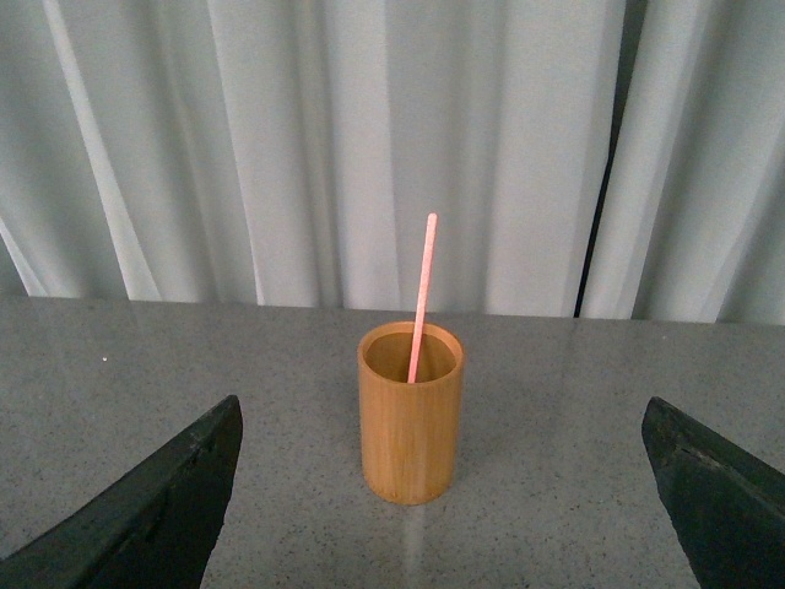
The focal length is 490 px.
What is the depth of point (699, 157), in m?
0.569
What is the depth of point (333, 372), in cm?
55.9
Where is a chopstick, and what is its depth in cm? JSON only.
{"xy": [423, 296], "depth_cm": 39.6}
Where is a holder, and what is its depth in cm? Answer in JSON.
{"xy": [411, 411], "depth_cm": 34.7}
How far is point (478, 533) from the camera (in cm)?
38.0
